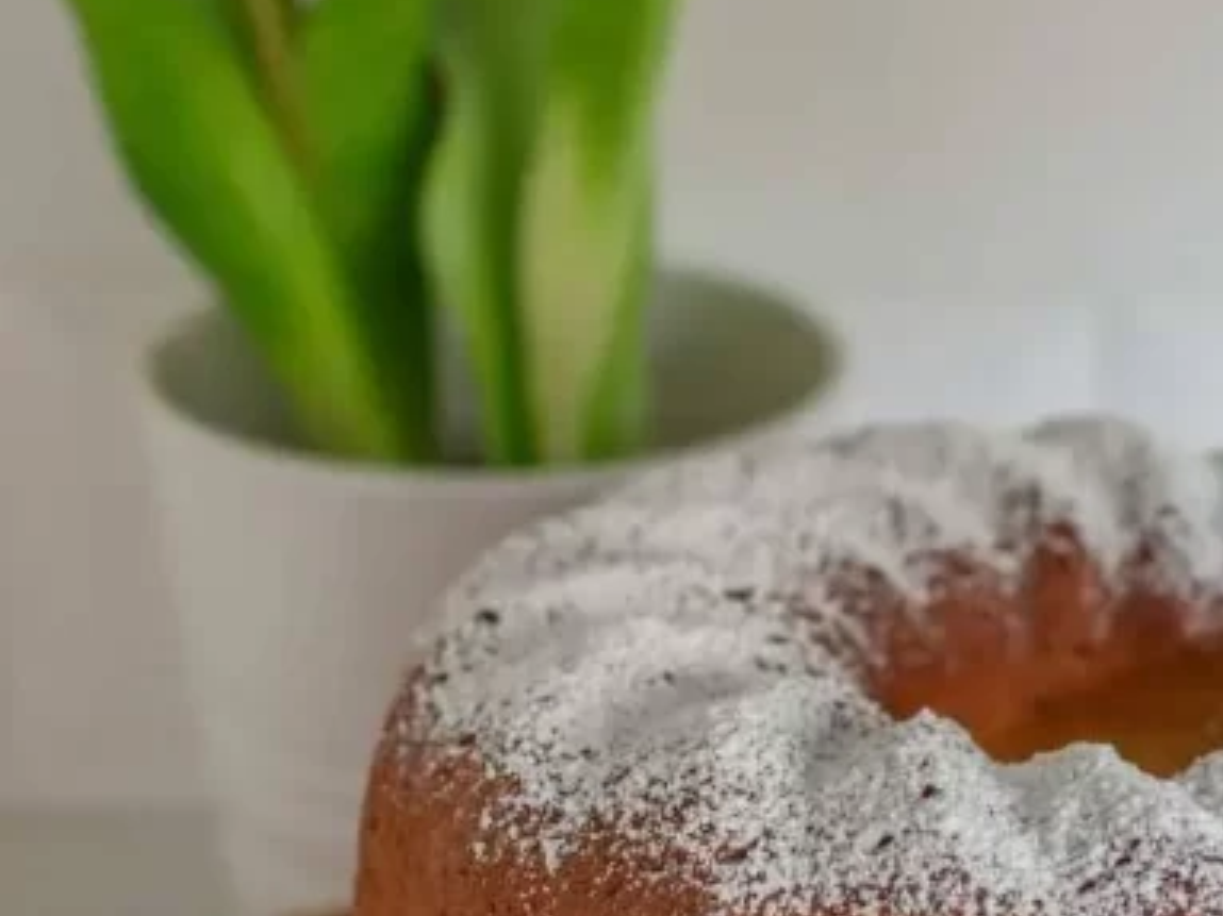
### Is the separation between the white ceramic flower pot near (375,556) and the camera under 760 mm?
No

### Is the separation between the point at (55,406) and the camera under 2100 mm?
Yes

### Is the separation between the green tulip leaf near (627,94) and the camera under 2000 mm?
Yes

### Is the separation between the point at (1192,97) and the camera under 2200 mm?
Yes

